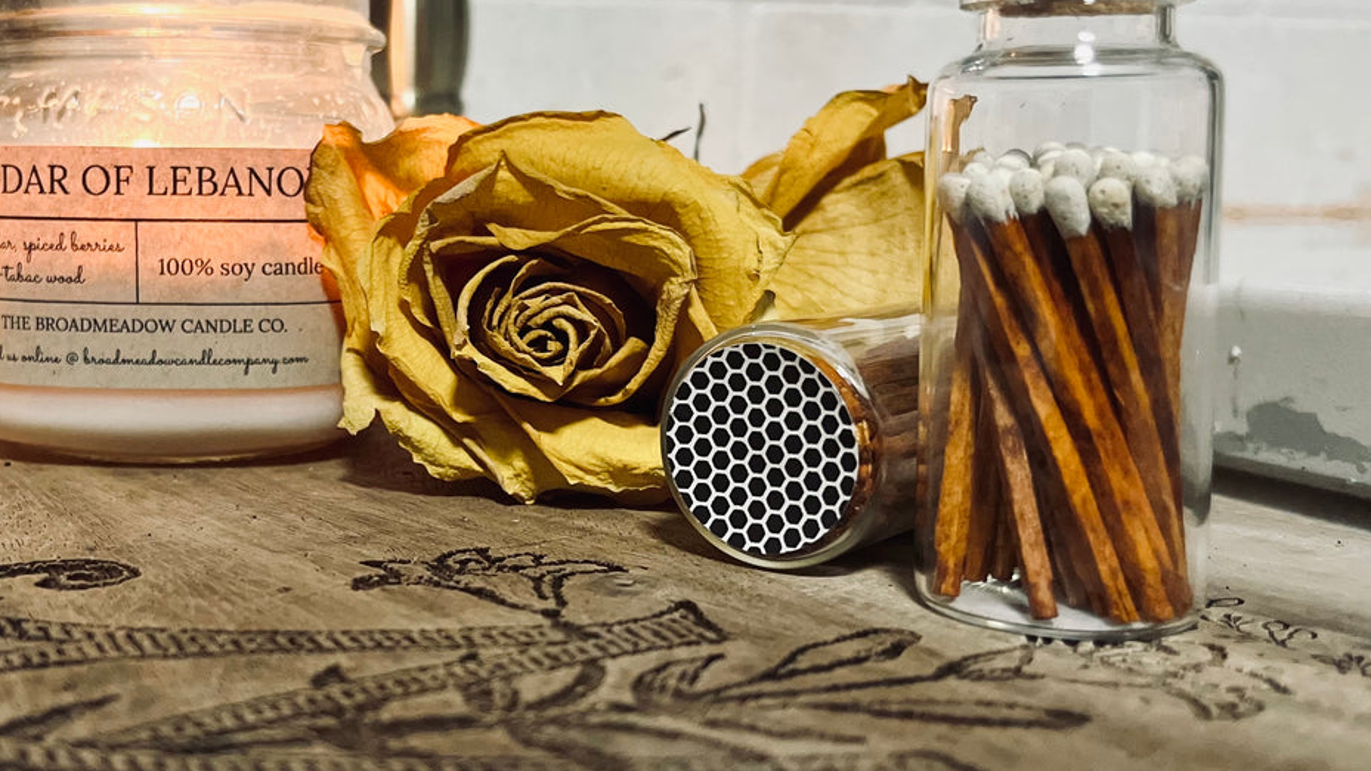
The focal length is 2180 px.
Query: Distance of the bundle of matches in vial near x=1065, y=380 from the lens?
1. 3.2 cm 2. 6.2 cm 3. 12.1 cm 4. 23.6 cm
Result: 4.
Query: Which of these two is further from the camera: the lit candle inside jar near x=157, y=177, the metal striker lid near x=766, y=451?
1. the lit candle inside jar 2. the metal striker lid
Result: 1.
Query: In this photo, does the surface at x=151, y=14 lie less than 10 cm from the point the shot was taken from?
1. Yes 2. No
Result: 2.
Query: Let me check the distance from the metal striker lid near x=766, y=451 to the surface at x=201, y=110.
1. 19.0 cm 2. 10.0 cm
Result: 2.
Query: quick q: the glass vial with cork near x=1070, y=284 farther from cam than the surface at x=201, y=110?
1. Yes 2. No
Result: 2.
